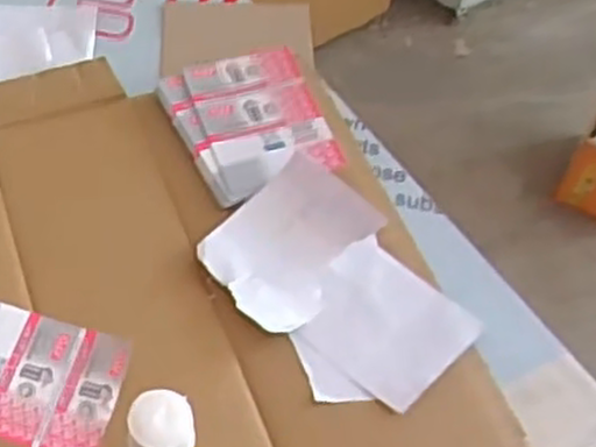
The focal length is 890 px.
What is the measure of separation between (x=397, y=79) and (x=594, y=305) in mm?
411

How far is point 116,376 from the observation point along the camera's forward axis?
0.489m

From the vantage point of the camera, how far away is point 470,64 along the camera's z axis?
52.84 inches

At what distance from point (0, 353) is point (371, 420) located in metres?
0.210

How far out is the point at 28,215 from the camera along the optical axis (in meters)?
0.547

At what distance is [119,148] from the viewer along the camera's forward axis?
58.8 cm

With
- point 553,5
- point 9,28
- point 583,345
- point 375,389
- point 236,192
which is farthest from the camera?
point 553,5

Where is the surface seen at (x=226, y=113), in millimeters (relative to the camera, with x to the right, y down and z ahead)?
(-48, -74, 599)

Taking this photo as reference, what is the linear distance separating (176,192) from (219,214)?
34mm

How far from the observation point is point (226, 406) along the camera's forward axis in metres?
0.485

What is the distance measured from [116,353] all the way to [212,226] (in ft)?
0.345

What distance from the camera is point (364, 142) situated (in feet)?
2.021

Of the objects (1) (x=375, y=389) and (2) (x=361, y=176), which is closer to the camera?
(1) (x=375, y=389)

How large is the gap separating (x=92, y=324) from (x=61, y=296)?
0.028 metres

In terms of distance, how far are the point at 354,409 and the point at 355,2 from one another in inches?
34.69

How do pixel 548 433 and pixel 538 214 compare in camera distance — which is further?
pixel 538 214

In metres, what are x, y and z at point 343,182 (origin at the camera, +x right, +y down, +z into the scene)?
(0.027, -0.025, 0.566)

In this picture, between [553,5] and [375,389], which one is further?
[553,5]

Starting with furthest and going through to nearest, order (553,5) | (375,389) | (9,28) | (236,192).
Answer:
1. (553,5)
2. (9,28)
3. (236,192)
4. (375,389)

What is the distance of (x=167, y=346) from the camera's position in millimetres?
505

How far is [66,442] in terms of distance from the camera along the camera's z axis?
18.24 inches

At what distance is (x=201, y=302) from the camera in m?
0.525

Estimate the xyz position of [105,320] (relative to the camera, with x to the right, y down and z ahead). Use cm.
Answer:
(-11.3, 5.8, 51.4)
